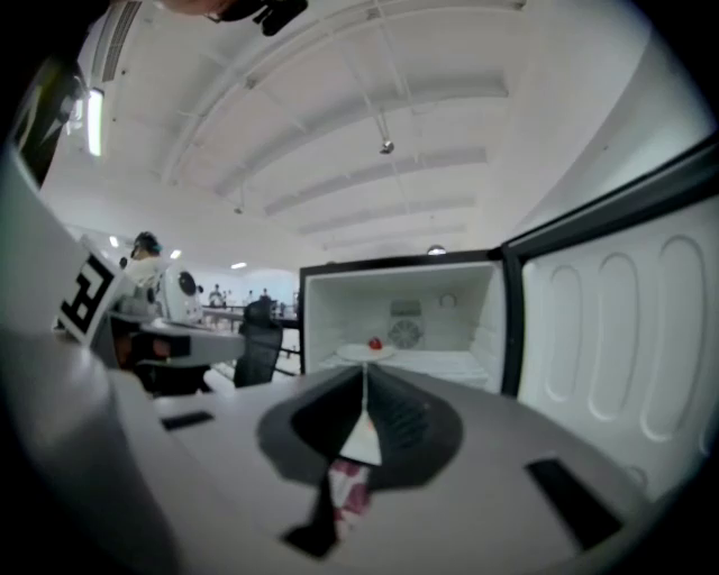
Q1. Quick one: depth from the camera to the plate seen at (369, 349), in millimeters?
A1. It's about 434mm away.

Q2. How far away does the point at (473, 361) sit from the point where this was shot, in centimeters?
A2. Approximately 31.5cm.

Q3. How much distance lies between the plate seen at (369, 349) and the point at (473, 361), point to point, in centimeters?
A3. ~25.7cm

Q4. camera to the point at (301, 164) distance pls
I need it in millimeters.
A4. About 2587mm.

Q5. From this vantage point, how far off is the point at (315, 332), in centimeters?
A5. Depth: 36.1cm.

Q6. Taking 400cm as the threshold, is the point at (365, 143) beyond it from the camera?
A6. Nope

